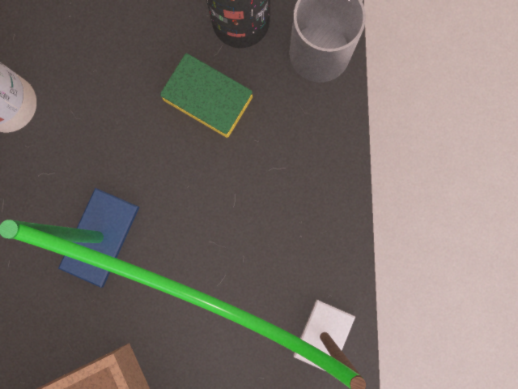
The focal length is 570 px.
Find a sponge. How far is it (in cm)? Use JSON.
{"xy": [206, 95], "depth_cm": 71.5}
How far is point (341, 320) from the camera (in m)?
0.696
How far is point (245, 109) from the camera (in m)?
0.739
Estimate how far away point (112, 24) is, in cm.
75.2
